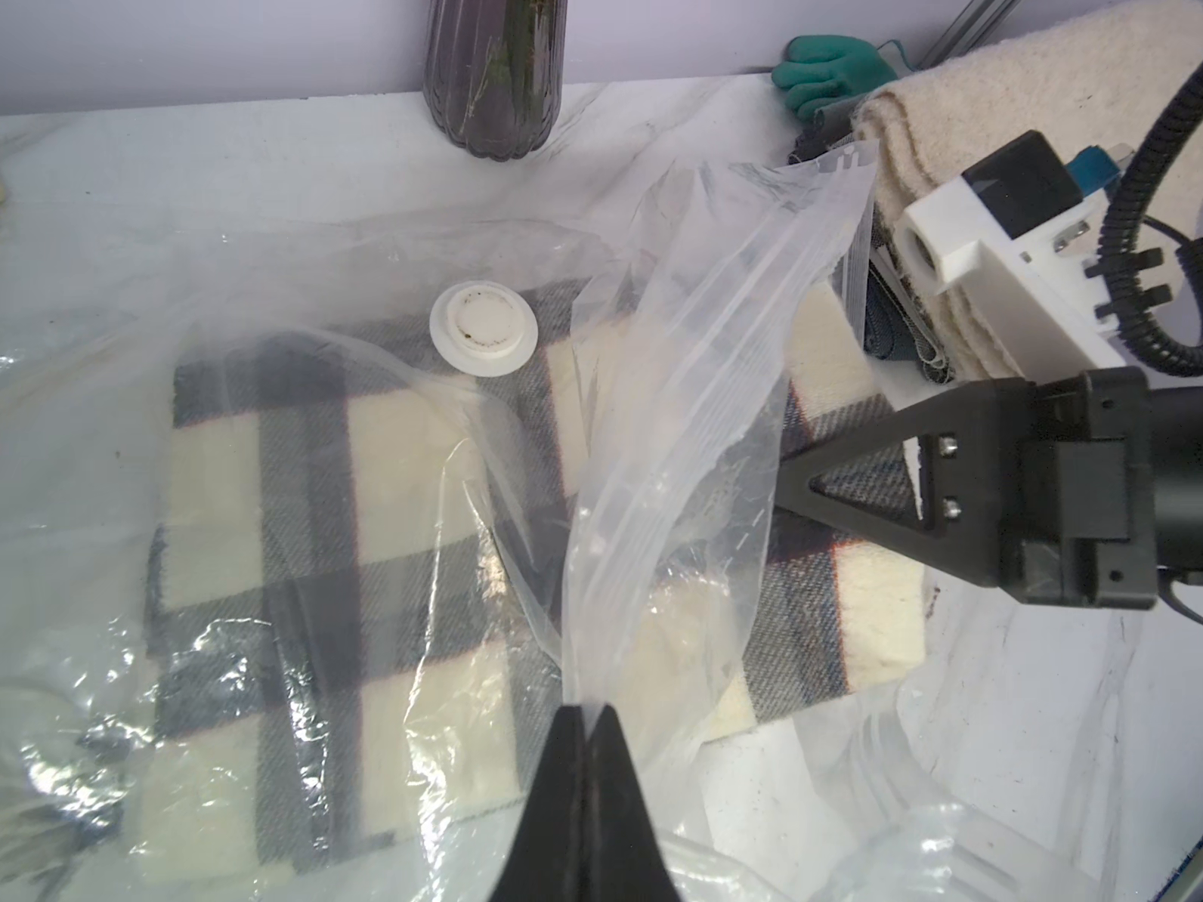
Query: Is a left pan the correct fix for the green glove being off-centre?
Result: No.
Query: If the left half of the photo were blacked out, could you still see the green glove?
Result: Yes.
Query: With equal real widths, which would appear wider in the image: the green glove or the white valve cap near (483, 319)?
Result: The white valve cap.
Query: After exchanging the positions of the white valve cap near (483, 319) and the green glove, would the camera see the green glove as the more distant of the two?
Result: No.
